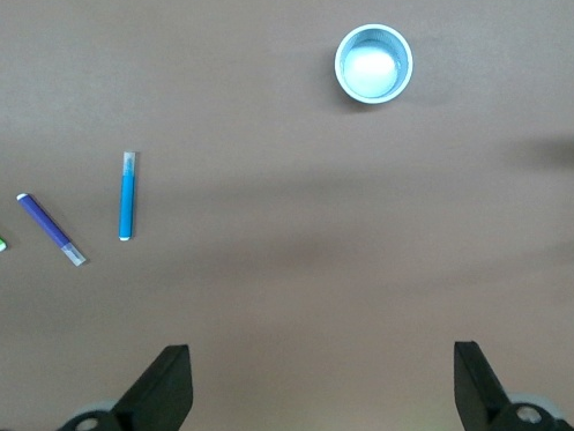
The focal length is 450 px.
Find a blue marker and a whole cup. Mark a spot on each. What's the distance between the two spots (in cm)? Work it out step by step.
Blue marker: pixel (131, 157), depth ~ 63.8 cm
Whole cup: pixel (374, 64), depth ~ 60.1 cm
Offset in the image plane ~ 36.9 cm
Depth offset = 63.8 - 60.1 = 3.7 cm
Straight-line distance = sqrt(offset in the image plane**2 + depth offset**2) = sqrt(36.9**2 + 3.7**2) = 37.1 cm
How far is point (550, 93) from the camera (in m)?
0.609
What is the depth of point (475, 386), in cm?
12.1
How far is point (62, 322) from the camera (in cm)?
69.2
